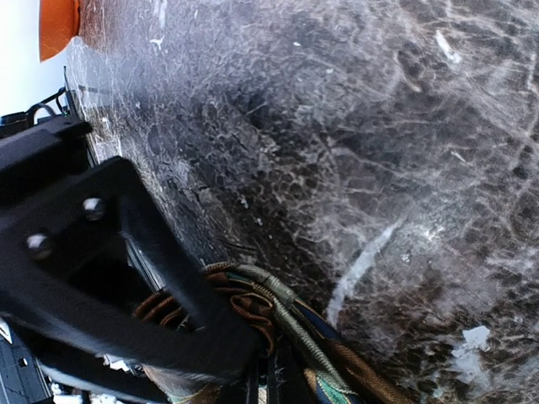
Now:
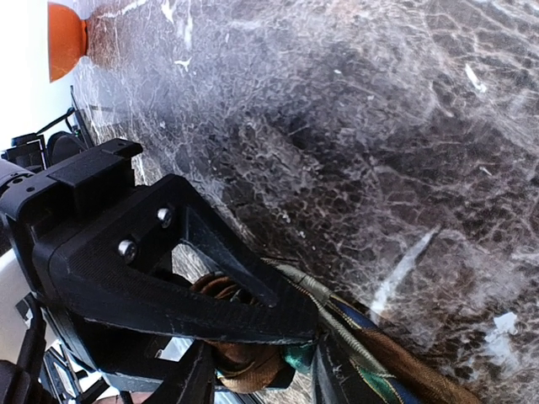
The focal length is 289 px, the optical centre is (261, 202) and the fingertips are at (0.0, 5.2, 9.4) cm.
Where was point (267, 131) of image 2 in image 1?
[227, 110]
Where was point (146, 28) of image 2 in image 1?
[128, 7]
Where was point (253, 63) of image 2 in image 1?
[218, 39]
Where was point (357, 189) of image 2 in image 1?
[313, 174]
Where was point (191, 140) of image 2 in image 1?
[161, 121]
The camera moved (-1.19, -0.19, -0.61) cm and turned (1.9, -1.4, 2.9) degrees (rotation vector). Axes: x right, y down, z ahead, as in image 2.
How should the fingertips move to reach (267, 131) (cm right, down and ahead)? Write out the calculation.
Match in image 1: (227, 110)
Lens distortion: small
Without the rotation = (227, 110) rotated by (-1.9, 1.4, -2.9) degrees = (230, 122)
Parallax in x = 230 - 267 = -37 px
Pixels from centre = 230 - 261 = -31 px
Depth = (focal length * move right - pixels from centre * move ahead) / parallax = (289 * (-1.19) - (-31) * (-0.61)) / (-37) = (-343.91 - 18.91) / (-37) = -362.82 / (-37) = 9.8 cm
Right of the camera = (x - centre x) * depth / focal length = (267 - 261) * 9.8 / 289 = 0.2 cm
Down from the camera = (y - centre y) * depth / focal length = (131 - 202) * 9.8 / 289 = -2.4 cm
From the fingertips = (right, down, depth) - fingertips = (0.2, -2.4, 9.8) - (0.0, 5.2, 9.4) = (0.2, -7.6, 0.4) cm
Would the fingertips close on that exact spot? no
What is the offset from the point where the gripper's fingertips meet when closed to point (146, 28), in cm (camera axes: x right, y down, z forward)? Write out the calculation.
Match in image 1: (128, 7)
Lens distortion: too large to triangulate
Depth ≈ 14.5 cm
Right of the camera ≈ -7.0 cm
Down from the camera ≈ -10.7 cm
From the fingertips = (right, down, depth) - fingertips = (-7.0, -10.7, 14.5) - (0.0, 5.2, 9.4) = (-7.0, -15.9, 5.1) cm
Would the fingertips close on that exact spot? no
